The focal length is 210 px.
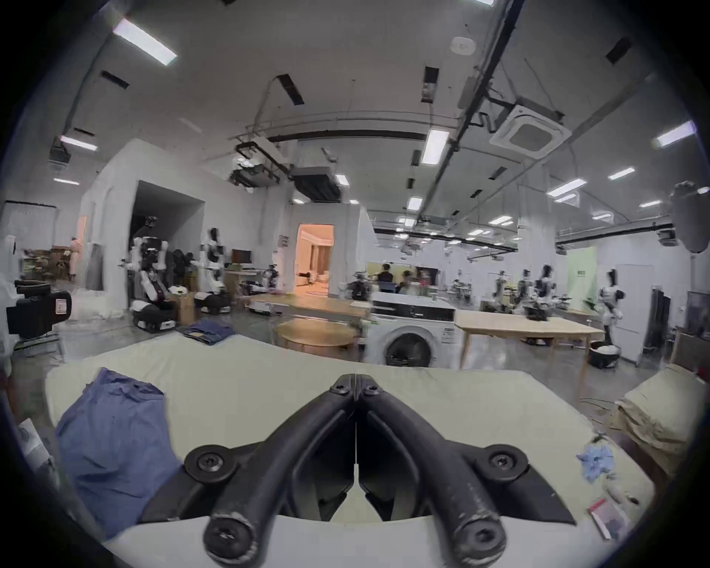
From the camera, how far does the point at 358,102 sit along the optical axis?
12.634ft

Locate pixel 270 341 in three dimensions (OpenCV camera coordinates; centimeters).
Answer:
(-108.7, 73.7, 250.8)

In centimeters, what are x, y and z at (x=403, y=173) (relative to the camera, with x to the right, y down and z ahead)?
(193.4, -438.3, 749.6)

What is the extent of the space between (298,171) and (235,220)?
215.5 cm

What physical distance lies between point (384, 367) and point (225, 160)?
23.264 ft

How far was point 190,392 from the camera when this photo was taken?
490 mm

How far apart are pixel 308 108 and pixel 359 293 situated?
5.12m

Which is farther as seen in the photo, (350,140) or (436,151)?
(350,140)

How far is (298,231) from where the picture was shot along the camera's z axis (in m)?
6.55

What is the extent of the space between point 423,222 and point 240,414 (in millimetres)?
8709

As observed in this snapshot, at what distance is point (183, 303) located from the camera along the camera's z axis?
2390 mm

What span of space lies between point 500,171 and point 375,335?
7.93 m

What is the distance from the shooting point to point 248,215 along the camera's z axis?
216.43 inches

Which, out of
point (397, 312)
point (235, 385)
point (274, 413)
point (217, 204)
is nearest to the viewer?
point (274, 413)

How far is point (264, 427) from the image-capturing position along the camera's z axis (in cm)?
45.6

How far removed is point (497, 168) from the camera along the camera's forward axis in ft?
18.02

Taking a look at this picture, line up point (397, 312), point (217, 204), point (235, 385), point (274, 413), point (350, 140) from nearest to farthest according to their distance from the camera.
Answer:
point (274, 413)
point (235, 385)
point (397, 312)
point (217, 204)
point (350, 140)

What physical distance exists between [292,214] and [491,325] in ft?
21.42

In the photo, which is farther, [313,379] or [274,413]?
[313,379]

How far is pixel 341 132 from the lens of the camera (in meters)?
3.39

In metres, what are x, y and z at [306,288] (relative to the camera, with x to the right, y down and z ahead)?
(-1.624, 0.146, 6.907)

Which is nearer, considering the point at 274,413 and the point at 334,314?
the point at 274,413

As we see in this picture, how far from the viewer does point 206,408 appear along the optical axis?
0.45 m
